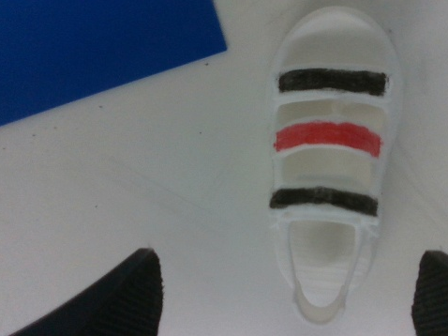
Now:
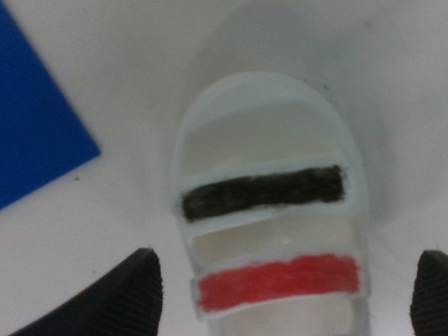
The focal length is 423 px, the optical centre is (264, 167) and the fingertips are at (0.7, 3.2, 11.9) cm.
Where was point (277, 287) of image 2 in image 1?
[327, 137]
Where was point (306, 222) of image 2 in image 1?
[354, 108]
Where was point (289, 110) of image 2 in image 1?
[362, 36]
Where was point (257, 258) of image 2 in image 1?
[318, 118]
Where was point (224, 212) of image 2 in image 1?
[304, 88]
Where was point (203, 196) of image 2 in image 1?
[294, 76]
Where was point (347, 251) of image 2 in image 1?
[377, 131]
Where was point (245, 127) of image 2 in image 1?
[331, 41]
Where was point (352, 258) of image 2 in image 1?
[379, 136]
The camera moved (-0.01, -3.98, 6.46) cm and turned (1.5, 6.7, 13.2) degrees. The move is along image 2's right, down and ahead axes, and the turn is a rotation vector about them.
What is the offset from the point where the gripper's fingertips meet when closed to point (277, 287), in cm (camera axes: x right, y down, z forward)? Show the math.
Match in image 1: (327, 137)
Lens distortion: small
With the camera's turn undone = (327, 137) rotated by (-1.5, -6.7, -13.2) degrees = (270, 140)
Shift in y = 140 - 287 = -147 px
Pixels from centre = 140 - 167 = -27 px
Depth = (focal length · move down - pixels from centre · move ahead) / shift = (423 · (-3.98) - (-27) · 6.46) / (-147) = (-1683.54 - (-174.42)) / (-147) = -1509.12 / (-147) = 10.3 cm
Right of the camera = (x - centre x) · depth / focal length = (277 - 264) · 10.3 / 423 = 0.3 cm
Down from the camera = (y - centre y) · depth / focal length = (287 - 167) · 10.3 / 423 = 2.9 cm
Offset = (right, down, depth) - fingertips = (0.3, 2.9, 10.3) - (0.7, 3.2, 11.9) = (-0.4, -0.3, -1.6) cm
Between the fingers? yes
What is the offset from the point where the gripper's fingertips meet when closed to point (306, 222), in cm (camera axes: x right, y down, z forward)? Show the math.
Match in image 1: (354, 108)
Lens distortion: small
With the camera's turn undone = (354, 108) rotated by (-1.5, -6.7, -13.2) degrees = (289, 107)
Shift in y = 107 - 222 = -115 px
Pixels from centre = 107 - 167 = -60 px
Depth = (focal length · move down - pixels from centre · move ahead) / shift = (423 · (-3.98) - (-60) · 6.46) / (-115) = (-1683.54 - (-387.6)) / (-115) = -1295.94 / (-115) = 11.3 cm
Right of the camera = (x - centre x) · depth / focal length = (306 - 264) · 11.3 / 423 = 1.1 cm
Down from the camera = (y - centre y) · depth / focal length = (222 - 167) · 11.3 / 423 = 1.5 cm
Offset = (right, down, depth) - fingertips = (1.1, 1.5, 11.3) - (0.7, 3.2, 11.9) = (0.4, -1.7, -0.6) cm
Between the fingers? no
